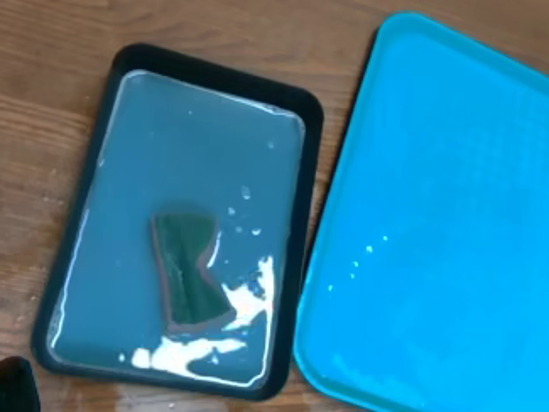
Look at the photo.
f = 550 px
Operator: Depth check: is the sponge at (x=188, y=269) in front of the tray at (x=472, y=228) from the camera's point of view? Write 1 for yes and 0 for no.
Robot: 1
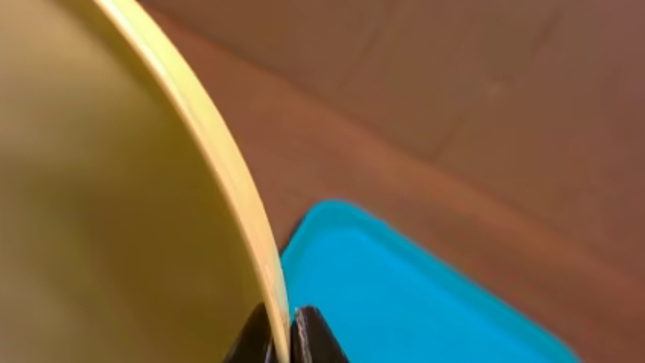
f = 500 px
Operator: Depth check: is the spot at pixel (x=187, y=316) in front of the spot at pixel (x=624, y=207) from the camera's point of view? Write 1 for yes and 0 for no.
Robot: 1
